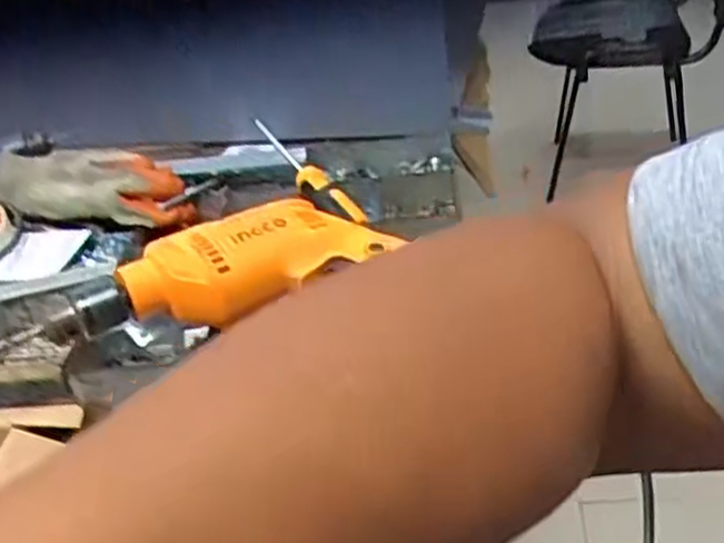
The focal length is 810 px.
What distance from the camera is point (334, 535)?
0.163m

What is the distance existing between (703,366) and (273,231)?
17.06 inches

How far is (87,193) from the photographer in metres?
0.805

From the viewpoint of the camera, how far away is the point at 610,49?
180.1cm

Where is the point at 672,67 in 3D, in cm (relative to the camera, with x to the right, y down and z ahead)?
(71.2, -46.8, 184.9)

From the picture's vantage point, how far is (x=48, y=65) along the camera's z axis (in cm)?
103.3

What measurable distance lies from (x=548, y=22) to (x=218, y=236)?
1611 mm

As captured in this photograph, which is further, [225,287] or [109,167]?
[109,167]

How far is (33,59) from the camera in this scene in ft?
3.397

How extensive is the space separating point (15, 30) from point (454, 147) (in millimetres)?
559

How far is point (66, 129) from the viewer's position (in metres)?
1.155

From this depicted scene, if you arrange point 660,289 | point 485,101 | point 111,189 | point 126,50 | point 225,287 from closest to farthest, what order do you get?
1. point 660,289
2. point 225,287
3. point 111,189
4. point 126,50
5. point 485,101

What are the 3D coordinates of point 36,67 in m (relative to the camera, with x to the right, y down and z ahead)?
(-0.416, -0.261, 1.045)

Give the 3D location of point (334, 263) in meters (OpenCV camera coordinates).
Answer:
(-0.021, -0.006, 0.614)

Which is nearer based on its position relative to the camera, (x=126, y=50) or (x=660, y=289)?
(x=660, y=289)

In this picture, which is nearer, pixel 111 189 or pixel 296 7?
pixel 296 7

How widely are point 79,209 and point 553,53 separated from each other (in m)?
1.360

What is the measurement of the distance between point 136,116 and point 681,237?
37.79 inches

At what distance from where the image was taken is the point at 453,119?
955 millimetres

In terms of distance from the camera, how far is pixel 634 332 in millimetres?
235

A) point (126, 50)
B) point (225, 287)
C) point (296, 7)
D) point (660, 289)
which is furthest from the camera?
point (126, 50)

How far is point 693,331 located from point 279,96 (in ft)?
2.633

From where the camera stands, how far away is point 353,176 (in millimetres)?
885
